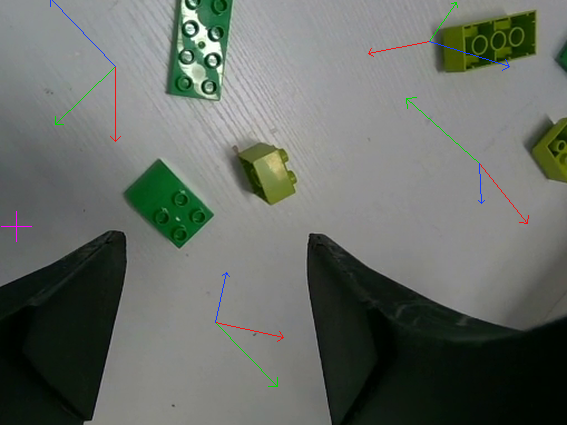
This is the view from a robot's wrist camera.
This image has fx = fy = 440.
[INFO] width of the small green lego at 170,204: 32 millimeters
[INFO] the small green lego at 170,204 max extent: 50 millimeters
